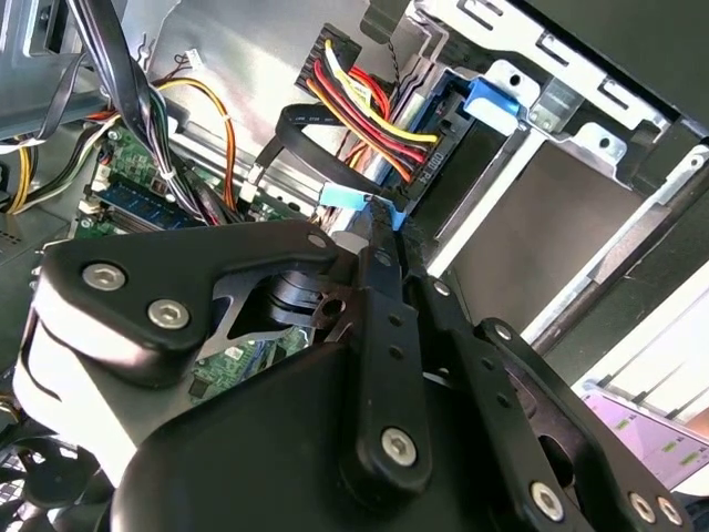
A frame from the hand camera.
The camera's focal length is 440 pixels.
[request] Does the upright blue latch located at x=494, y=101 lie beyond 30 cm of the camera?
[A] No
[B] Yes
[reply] A
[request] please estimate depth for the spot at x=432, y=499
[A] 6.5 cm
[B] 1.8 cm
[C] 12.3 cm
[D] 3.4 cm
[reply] A
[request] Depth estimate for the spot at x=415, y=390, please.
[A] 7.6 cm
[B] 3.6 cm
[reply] A
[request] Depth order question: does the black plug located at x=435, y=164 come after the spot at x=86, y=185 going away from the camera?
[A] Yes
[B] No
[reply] B
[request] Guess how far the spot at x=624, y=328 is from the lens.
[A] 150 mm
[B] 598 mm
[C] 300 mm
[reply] A
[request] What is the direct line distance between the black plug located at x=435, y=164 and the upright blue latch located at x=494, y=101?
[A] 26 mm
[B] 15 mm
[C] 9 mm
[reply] A
